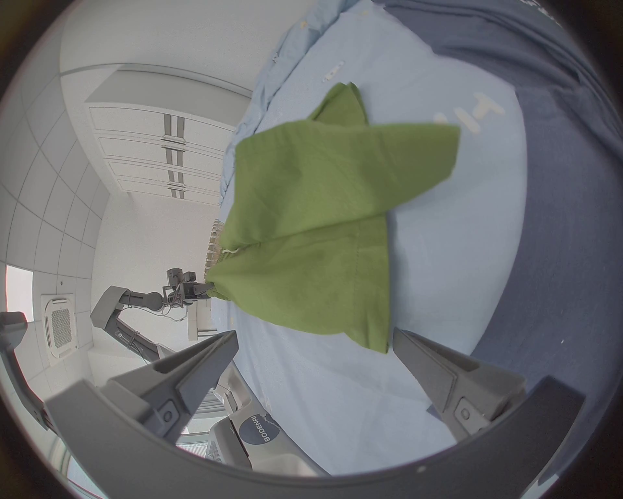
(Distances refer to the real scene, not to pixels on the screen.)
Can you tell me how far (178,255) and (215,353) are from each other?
3317mm

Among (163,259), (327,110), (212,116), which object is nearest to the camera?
(327,110)

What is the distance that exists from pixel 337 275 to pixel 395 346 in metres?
0.066

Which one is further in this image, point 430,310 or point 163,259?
point 163,259

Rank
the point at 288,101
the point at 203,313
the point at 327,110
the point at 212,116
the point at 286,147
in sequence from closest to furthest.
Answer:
the point at 286,147, the point at 327,110, the point at 288,101, the point at 212,116, the point at 203,313

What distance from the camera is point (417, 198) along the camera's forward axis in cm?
9.5

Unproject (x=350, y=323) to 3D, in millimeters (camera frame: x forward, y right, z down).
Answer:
(112, 28, 52)

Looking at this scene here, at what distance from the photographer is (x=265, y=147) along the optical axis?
0.107 m

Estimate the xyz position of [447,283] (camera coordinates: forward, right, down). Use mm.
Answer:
(75, 75, 18)

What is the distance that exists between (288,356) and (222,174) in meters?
1.205

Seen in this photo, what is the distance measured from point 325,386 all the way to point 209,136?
68.28 inches

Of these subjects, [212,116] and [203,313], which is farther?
[203,313]

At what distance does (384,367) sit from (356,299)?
0.053 m

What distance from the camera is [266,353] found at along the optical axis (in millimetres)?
250

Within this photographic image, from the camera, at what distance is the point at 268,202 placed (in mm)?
151

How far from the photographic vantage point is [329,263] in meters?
0.142

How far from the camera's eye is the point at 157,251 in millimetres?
2243

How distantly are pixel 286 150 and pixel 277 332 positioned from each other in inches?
8.73

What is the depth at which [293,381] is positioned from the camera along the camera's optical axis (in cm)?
18.0

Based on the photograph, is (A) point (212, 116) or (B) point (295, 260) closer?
(B) point (295, 260)

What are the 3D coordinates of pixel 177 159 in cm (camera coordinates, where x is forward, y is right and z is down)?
(129.9, -135.6, -91.8)

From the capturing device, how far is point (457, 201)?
7.4 cm

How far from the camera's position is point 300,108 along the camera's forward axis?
0.864ft
